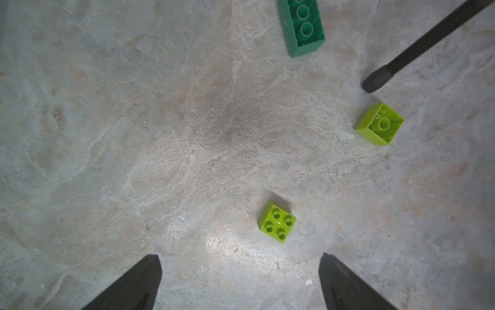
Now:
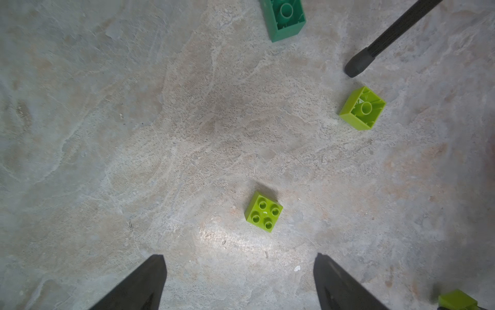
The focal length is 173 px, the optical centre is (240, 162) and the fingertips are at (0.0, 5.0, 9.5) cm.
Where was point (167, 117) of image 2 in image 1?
[188, 126]
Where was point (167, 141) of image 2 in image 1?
[187, 148]
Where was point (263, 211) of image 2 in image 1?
[277, 221]
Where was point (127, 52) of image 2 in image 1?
[154, 64]
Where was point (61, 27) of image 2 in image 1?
[98, 41]
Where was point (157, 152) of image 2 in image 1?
[176, 159]
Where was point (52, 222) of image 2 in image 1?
[76, 220]
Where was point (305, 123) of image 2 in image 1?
[321, 136]
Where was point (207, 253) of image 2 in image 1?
[218, 260]
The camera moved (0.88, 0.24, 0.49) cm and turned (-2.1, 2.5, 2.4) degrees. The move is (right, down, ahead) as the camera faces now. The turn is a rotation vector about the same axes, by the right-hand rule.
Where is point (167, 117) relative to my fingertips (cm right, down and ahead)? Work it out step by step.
Same point in image 1: (188, 126)
Lens distortion: small, but non-square pixels can throw off triangulation
Depth ≈ 18.2 cm
Right of the camera ≈ -7.7 cm
Down from the camera ≈ -4.5 cm
Offset = (right, down, depth) − fingertips = (-7.7, -4.5, 18.2) − (0.0, 5.0, 9.5) = (-7.7, -9.5, 8.7) cm
Would closing now pinch that exact spot? no
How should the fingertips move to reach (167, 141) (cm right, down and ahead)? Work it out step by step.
Same point in image 1: (187, 148)
Lens distortion: small, but non-square pixels can throw off triangulation
Depth ≈ 18.5 cm
Right of the camera = (x − centre x) × depth ÷ focal length = (167 − 240) × 18.5 ÷ 173 = -7.8 cm
Down from the camera = (y − centre y) × depth ÷ focal length = (141 − 162) × 18.5 ÷ 173 = -2.2 cm
Offset = (right, down, depth) − fingertips = (-7.8, -2.2, 18.5) − (0.0, 5.0, 9.5) = (-7.8, -7.2, 9.0) cm
Would closing now pinch that exact spot? no
